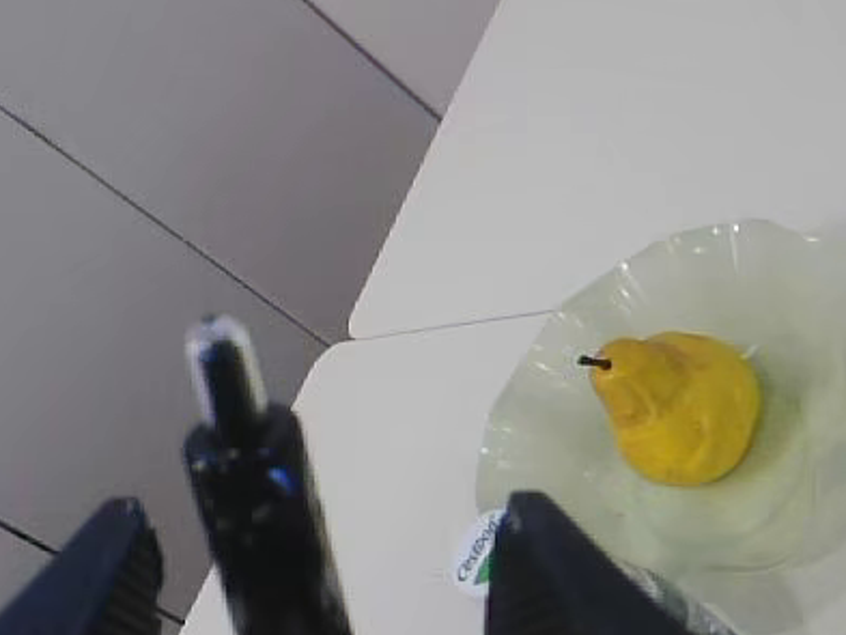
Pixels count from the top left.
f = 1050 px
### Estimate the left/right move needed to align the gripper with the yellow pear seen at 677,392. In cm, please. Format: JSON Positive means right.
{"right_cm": 17.2}

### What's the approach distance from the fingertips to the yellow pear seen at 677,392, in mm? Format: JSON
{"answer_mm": 322}

